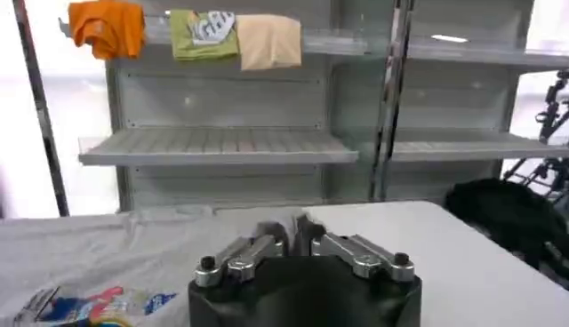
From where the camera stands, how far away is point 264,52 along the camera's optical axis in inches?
34.22

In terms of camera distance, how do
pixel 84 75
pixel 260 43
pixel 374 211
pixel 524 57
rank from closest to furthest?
1. pixel 374 211
2. pixel 260 43
3. pixel 524 57
4. pixel 84 75

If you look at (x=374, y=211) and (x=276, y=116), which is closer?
(x=374, y=211)

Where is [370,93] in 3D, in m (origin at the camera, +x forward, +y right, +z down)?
(0.977, 0.282, -0.249)

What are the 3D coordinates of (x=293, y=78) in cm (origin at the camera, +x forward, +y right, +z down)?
(126.8, 3.1, -38.8)

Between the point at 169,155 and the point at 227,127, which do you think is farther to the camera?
the point at 227,127

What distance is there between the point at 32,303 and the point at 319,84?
1213 millimetres

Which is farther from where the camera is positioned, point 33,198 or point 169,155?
point 33,198

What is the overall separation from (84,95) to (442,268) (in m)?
1.575

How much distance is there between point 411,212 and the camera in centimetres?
46.5

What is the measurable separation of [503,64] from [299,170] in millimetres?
947

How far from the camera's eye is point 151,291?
0.271 m

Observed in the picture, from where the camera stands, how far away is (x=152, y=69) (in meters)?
1.158

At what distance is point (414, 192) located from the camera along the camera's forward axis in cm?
151.8

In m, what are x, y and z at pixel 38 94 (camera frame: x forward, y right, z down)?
(0.705, -0.610, -0.179)

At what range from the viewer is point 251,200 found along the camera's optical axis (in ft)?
4.553

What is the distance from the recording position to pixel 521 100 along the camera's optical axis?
1.577 m

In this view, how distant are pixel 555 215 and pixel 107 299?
1433mm

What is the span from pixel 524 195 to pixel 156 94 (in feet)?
5.141

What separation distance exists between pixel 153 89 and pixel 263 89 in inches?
17.83

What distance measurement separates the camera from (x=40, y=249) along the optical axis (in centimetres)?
32.2

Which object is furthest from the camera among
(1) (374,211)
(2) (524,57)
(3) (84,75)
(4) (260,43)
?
(3) (84,75)

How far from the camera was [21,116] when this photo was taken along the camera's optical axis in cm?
133.9
